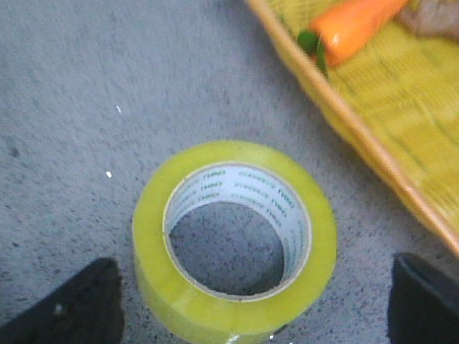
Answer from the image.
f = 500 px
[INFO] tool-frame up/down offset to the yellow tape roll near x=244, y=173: 3 centimetres down
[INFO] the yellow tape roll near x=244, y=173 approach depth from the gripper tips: 18 centimetres
